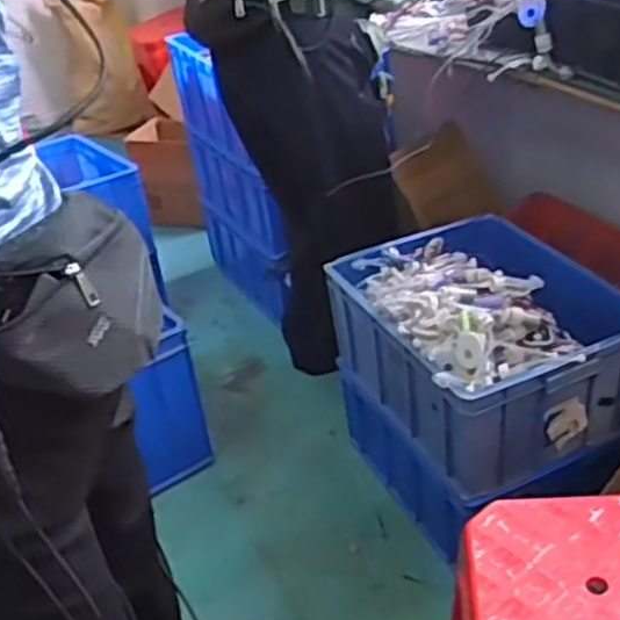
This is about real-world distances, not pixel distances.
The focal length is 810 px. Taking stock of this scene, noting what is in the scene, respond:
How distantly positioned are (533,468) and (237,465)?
2.401 feet

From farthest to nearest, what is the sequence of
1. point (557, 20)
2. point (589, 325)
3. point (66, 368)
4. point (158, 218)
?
point (158, 218) → point (557, 20) → point (589, 325) → point (66, 368)

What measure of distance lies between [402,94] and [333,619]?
1.17 m

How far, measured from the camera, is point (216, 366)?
2039mm

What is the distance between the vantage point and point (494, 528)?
0.92 meters

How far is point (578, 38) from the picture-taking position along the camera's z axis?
4.509ft

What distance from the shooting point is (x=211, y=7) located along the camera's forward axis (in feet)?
4.73

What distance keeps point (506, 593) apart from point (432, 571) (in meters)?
0.57

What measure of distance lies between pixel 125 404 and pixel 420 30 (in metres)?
1.24

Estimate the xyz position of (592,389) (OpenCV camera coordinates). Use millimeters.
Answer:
(451, 126, 1237)

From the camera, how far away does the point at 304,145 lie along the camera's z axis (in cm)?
148.3

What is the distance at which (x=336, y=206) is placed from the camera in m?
1.52

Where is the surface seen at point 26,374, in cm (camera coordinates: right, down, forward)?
(-21.6, 5.1, 65.2)

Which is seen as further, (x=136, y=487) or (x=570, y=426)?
(x=570, y=426)

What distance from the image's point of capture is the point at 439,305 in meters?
1.25

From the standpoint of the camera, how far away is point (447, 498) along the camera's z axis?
4.353ft

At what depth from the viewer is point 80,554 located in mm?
803

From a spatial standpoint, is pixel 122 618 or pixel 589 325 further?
pixel 589 325

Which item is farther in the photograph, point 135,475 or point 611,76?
point 611,76

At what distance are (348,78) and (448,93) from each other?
28.0 centimetres

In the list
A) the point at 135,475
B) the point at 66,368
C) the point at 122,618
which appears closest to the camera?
the point at 66,368

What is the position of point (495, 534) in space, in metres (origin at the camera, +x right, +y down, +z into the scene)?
(0.217, 0.265, 0.913)

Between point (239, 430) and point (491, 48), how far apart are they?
97.8 centimetres
